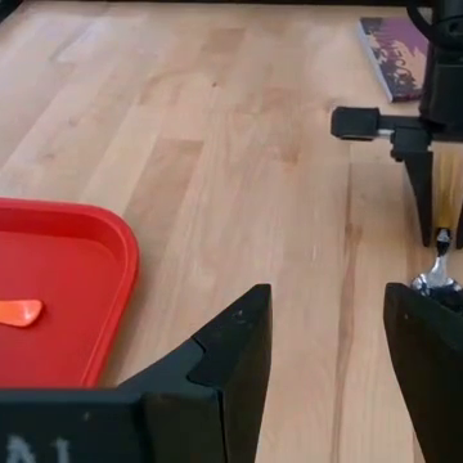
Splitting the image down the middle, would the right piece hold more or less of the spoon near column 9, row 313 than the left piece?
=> less
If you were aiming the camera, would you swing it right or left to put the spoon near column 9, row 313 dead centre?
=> left
